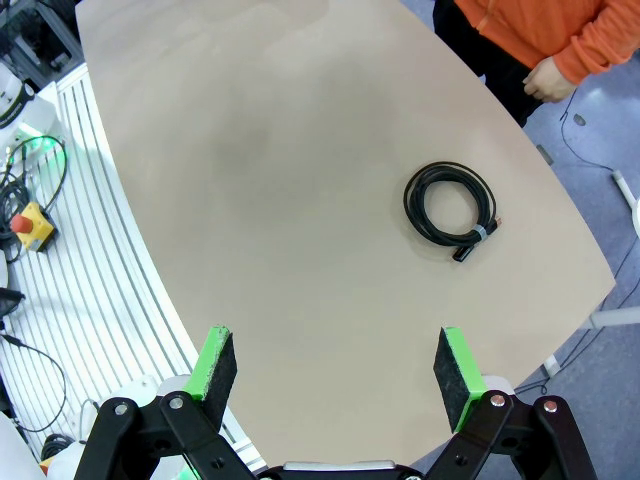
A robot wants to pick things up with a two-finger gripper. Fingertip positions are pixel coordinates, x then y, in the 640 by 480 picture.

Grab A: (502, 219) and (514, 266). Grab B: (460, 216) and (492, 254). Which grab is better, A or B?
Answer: B

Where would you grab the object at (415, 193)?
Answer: [[415, 251], [444, 221]]

